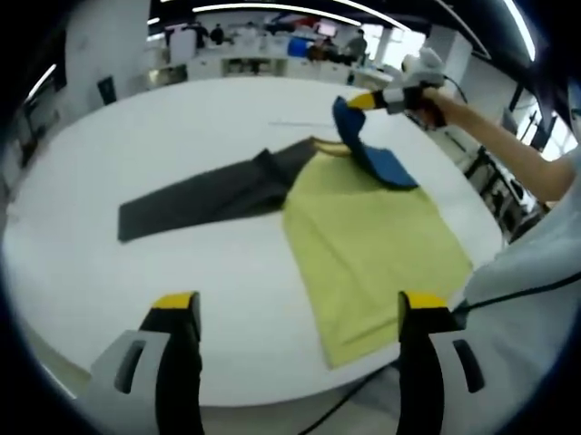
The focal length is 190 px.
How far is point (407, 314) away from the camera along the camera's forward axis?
76 millimetres

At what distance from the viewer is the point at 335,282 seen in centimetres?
24.5

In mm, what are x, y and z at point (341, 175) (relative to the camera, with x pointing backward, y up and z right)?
(-383, 75, 90)

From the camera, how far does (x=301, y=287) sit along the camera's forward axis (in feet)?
0.773

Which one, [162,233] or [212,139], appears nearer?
[162,233]

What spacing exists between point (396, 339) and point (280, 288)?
0.180 metres

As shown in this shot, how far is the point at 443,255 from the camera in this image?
0.981ft

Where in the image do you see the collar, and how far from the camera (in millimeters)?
(331, 147), 445 millimeters

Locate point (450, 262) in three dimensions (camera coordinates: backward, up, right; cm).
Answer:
(-29.0, -10.3, 31.0)

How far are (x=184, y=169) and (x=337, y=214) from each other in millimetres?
306

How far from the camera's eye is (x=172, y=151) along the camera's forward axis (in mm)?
361

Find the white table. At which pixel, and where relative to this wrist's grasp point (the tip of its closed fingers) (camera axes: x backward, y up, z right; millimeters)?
(182,118), offset (-340, 339, -354)

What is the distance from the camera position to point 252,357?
169mm

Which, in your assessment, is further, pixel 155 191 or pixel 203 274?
pixel 155 191

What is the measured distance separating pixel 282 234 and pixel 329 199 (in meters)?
0.109

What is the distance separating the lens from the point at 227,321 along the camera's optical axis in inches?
7.54

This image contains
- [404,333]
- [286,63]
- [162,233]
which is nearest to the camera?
[404,333]

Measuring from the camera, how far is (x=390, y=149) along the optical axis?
0.520 meters

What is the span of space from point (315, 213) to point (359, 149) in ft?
0.498
